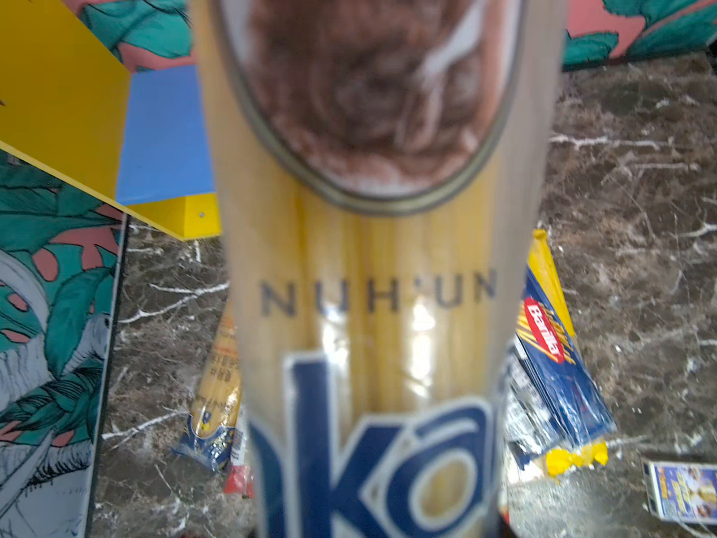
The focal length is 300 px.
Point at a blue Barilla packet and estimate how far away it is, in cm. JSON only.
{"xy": [554, 366], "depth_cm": 38.3}
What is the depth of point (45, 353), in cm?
44.3
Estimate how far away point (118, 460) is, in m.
0.444
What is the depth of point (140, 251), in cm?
53.4
